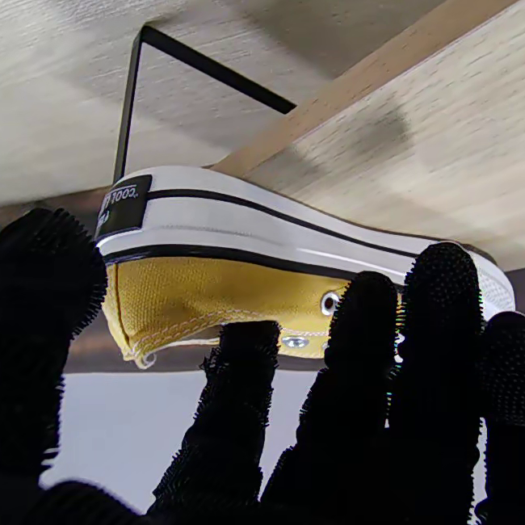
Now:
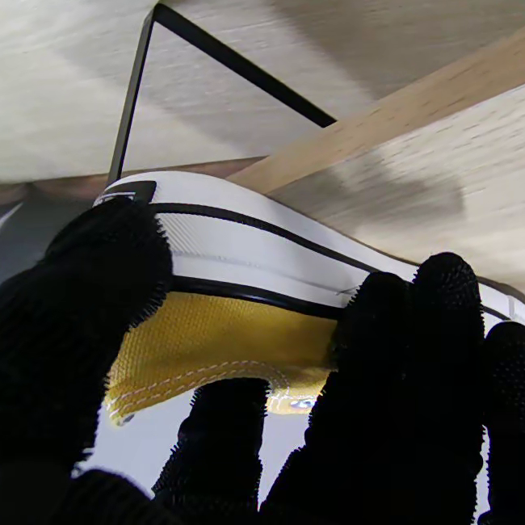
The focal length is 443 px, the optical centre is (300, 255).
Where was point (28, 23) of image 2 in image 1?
[31, 54]
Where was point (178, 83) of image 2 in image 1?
[168, 95]
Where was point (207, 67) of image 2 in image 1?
[194, 78]
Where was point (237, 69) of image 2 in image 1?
[220, 77]
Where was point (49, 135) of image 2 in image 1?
[55, 154]
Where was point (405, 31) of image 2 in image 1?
[367, 29]
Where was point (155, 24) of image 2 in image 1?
[143, 45]
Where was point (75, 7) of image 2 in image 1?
[71, 36]
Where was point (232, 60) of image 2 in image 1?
[215, 70]
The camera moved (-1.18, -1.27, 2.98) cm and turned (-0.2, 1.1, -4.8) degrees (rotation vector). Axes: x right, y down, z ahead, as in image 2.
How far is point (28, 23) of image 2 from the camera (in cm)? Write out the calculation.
In image 1: (31, 54)
Lens distortion: small
Without the rotation = (31, 54) rotated by (0.2, -1.1, 4.8) degrees = (37, 27)
Parallax in x = 37 − 28 = 9 px, too small to triangulate
Estimated depth ≈ 28.6 cm
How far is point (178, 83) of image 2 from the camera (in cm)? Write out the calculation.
In image 1: (168, 95)
Lens distortion: small
Without the rotation = (168, 95) rotated by (0.2, -1.1, 4.8) degrees = (173, 81)
Parallax in x = 173 − 178 = -5 px, too small to triangulate
Estimated depth ≈ 33.0 cm
